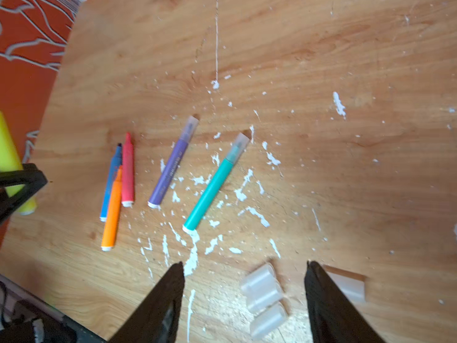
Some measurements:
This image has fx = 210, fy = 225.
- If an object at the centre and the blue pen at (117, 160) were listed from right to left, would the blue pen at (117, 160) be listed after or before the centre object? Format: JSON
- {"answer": "after"}
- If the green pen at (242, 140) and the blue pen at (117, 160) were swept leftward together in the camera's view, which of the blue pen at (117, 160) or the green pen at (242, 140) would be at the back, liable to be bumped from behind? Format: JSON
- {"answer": "the green pen"}
